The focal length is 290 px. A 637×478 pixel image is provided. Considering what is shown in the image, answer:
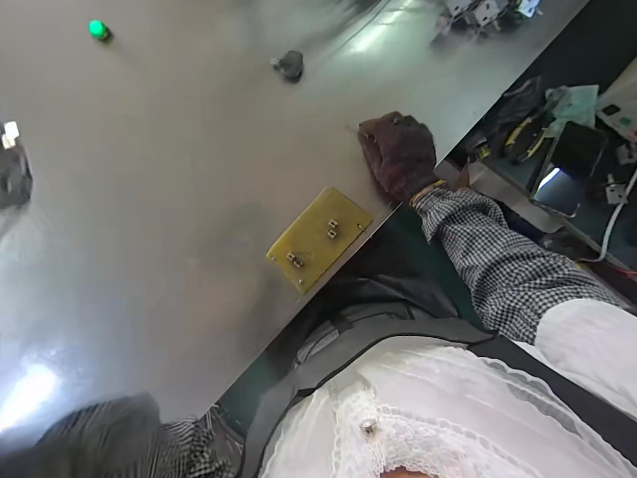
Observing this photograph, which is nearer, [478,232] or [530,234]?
[478,232]

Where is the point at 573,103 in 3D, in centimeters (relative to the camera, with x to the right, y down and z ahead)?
(46.3, -24.6, 52.3)

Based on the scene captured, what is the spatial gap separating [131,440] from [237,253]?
663 mm

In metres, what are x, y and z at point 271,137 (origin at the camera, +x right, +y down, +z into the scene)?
(-0.137, -0.293, 0.837)

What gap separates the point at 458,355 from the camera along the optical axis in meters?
0.23

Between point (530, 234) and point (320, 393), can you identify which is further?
point (530, 234)

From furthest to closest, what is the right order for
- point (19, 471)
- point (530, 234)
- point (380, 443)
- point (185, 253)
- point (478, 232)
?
point (185, 253) > point (530, 234) > point (478, 232) > point (380, 443) > point (19, 471)

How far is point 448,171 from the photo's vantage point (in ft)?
2.44

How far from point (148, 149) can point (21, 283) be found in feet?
1.28

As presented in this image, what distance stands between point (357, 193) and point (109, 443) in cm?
73.5

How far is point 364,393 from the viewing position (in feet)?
0.77

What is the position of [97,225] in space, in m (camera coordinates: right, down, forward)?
(-0.480, -0.029, 0.627)

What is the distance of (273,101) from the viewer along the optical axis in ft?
2.60

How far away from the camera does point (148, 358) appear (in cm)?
66.7

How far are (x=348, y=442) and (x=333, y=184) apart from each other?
713 millimetres

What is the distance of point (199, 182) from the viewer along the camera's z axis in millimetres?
812

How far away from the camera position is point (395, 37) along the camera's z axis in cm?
59.9

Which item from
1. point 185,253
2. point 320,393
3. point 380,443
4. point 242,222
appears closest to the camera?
point 380,443

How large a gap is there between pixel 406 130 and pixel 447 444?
383 mm

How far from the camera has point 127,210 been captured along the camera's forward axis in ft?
2.26

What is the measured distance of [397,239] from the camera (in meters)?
0.58

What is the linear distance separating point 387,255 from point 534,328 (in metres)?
0.31
